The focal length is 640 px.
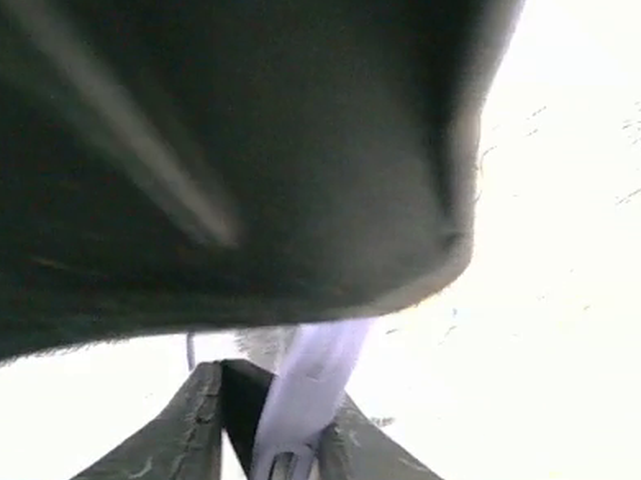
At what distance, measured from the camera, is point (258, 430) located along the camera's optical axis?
0.107 metres

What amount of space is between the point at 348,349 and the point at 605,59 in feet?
0.301

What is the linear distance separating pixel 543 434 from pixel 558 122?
0.249 feet

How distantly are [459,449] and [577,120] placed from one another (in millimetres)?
88

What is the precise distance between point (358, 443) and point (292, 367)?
0.60 inches

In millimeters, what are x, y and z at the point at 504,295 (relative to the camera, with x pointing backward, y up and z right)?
(-158, -14, 44)

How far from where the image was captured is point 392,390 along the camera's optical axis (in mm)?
175

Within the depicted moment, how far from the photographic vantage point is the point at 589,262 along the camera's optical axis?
0.150 metres

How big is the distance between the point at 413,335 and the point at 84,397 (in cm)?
12.7

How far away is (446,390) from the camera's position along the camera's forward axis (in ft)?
0.553

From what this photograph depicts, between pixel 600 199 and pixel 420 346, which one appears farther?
pixel 420 346

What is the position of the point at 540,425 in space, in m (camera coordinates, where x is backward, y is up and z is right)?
(-0.160, -0.046, 0.054)

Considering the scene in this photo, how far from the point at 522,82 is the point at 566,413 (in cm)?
7.9

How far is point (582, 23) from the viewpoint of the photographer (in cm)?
14.3

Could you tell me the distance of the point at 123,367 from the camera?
0.213 m

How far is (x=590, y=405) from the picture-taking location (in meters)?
0.154

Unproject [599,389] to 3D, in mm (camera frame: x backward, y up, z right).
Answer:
(-153, -35, 65)

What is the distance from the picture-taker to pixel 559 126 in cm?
14.7

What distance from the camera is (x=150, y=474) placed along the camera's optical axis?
0.234ft
